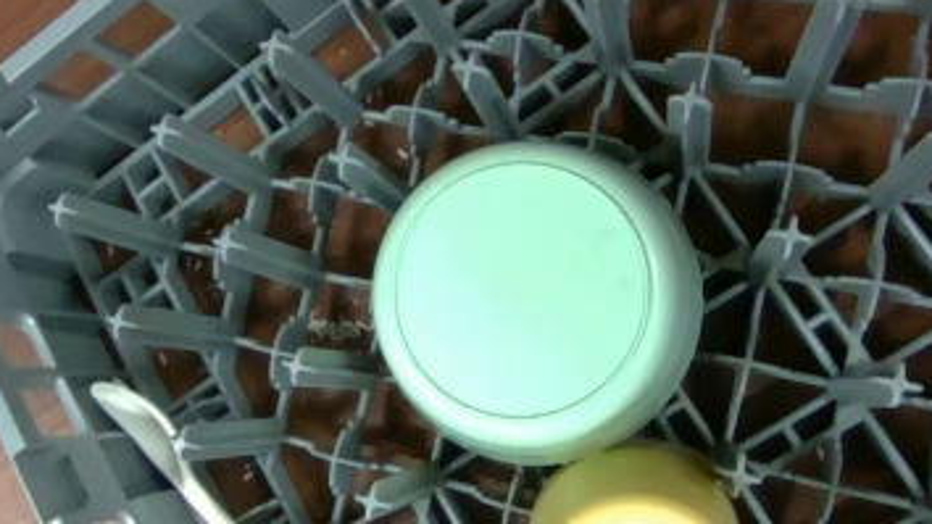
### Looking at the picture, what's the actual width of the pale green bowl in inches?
4.2 in

